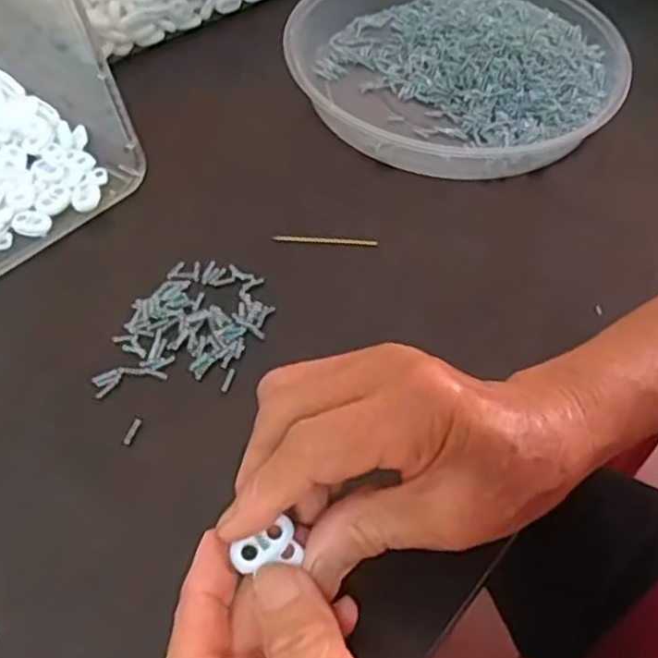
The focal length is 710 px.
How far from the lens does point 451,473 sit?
0.233 meters

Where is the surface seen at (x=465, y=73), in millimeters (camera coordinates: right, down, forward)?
(97, -181, 480)

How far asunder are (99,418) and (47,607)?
82 millimetres

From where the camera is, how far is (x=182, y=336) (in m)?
0.377

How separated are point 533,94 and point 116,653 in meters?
0.394

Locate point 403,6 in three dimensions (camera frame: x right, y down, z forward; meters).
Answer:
(0.060, -0.261, 0.546)

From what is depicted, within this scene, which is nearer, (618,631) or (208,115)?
(618,631)

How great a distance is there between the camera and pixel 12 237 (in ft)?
1.360

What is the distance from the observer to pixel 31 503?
1.082 ft

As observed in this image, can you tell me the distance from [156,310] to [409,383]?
0.647ft

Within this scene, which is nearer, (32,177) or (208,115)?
(32,177)

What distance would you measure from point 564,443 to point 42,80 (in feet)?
1.266

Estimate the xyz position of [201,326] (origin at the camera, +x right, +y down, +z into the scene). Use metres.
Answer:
(-0.064, -0.003, 0.378)

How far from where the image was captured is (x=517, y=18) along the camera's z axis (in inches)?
19.15

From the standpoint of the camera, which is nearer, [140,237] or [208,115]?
[140,237]

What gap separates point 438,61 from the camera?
49.5 centimetres

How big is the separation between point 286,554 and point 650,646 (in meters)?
0.226

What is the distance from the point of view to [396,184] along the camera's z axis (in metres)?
0.440

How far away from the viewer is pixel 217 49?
54.3cm

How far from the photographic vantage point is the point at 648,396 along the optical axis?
0.272 metres

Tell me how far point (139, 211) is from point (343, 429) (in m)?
0.254
